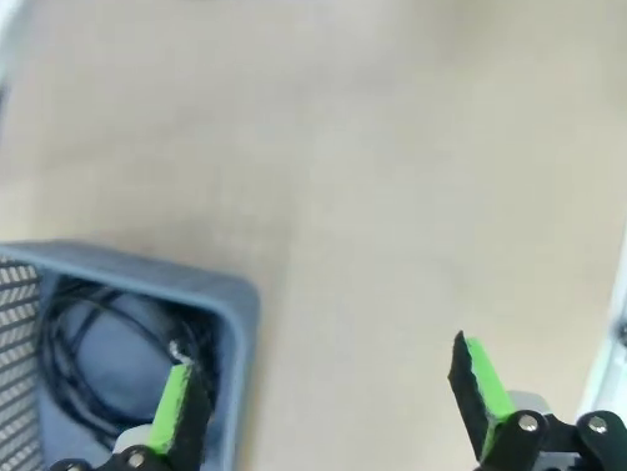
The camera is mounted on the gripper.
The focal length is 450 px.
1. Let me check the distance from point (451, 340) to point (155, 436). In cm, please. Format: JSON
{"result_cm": 30.0}
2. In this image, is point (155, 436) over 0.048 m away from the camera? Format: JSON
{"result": true}
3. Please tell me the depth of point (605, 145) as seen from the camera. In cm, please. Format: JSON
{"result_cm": 33.9}
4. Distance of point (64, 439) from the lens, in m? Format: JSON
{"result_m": 0.369}
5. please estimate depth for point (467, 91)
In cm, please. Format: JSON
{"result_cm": 34.1}
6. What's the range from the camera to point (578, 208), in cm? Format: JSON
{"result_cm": 34.4}
